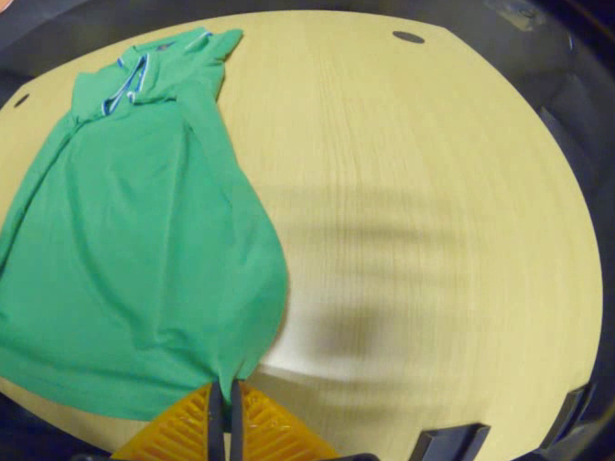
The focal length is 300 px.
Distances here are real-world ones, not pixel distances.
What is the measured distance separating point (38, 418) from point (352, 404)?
273 mm

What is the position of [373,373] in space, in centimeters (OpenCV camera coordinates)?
(4.9, 10.0, 16.6)

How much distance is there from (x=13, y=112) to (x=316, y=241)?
0.75 meters

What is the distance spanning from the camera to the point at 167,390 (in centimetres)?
15.1

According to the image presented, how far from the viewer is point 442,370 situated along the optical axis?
166mm

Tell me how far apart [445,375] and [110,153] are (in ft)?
1.22

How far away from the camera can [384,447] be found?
143 millimetres

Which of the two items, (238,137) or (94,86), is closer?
(238,137)

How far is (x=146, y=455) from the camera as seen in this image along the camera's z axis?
57 mm

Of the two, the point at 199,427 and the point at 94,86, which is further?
the point at 94,86

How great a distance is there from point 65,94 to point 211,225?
473mm

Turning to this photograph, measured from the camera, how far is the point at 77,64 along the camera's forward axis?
0.42 metres

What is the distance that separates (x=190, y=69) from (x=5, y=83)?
2.177ft

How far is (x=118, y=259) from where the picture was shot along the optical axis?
0.20 m

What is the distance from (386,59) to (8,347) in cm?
57.1

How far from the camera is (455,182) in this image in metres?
0.23

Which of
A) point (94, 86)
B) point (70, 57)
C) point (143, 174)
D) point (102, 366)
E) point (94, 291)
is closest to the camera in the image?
point (102, 366)

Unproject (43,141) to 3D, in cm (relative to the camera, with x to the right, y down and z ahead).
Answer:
(-36.5, -16.8, 28.4)

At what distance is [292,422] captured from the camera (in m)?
0.10

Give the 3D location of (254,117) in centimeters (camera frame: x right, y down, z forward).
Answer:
(-4.3, -12.4, 26.4)

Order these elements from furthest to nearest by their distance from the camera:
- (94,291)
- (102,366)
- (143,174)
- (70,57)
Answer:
(70,57)
(143,174)
(94,291)
(102,366)

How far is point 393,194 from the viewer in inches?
8.76

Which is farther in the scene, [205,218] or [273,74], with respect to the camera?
[273,74]
